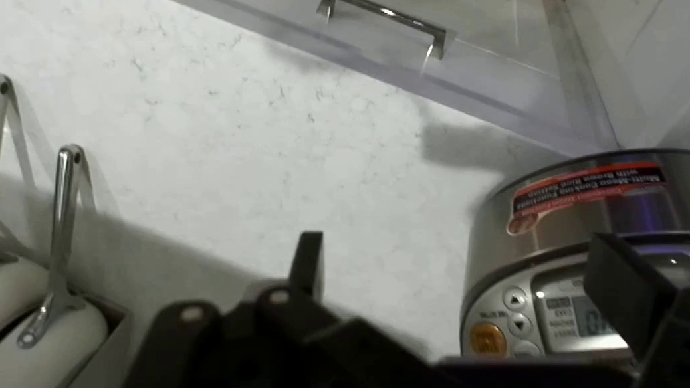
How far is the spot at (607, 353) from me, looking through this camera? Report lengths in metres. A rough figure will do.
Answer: about 0.27 meters
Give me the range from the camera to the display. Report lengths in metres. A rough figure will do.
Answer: about 0.28 meters
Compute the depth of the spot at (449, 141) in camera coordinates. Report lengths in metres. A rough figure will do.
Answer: about 0.42 meters
